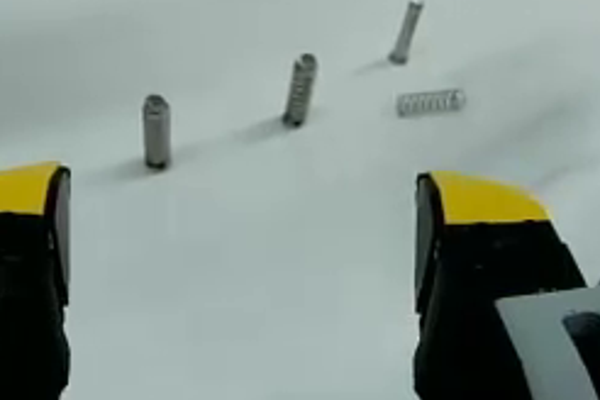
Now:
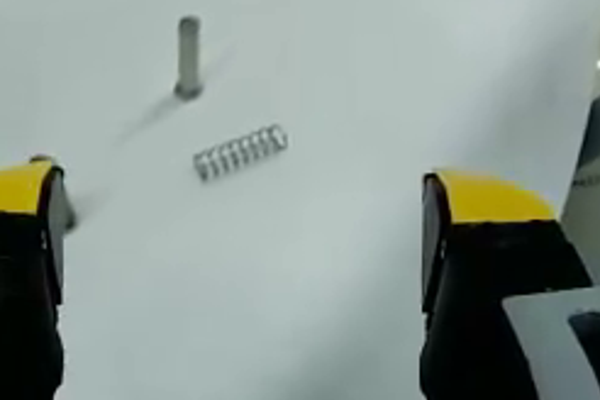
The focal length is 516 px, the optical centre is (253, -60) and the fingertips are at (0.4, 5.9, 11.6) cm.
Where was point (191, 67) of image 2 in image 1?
[406, 40]
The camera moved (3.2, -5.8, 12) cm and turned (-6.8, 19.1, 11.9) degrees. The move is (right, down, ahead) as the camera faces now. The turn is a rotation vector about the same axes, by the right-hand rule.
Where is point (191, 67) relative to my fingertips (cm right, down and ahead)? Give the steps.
Match in image 1: (406, 40)
Lens distortion: small
Without the rotation = (406, 40) rotated by (6.8, -19.1, -11.9) degrees = (240, -40)
Shift in y = -40 - 67 = -107 px
Pixels from centre = -40 - (-60) = 20 px
Depth = (focal length × move down - pixels from centre × move ahead) / shift = (516 × (-5.8) - 20 × 12) / (-107) = (-2992.8 - 240) / (-107) = -3232.8 / (-107) = 30.2 cm
Right of the camera ≈ -3.7 cm
Down from the camera ≈ 7.6 cm
From the fingertips = (right, down, depth) - fingertips = (-3.7, 7.6, 30.2) - (0.4, 5.9, 11.6) = (-4.1, 1.7, 18.6) cm
If I closed now, would that point be between the fingertips? no
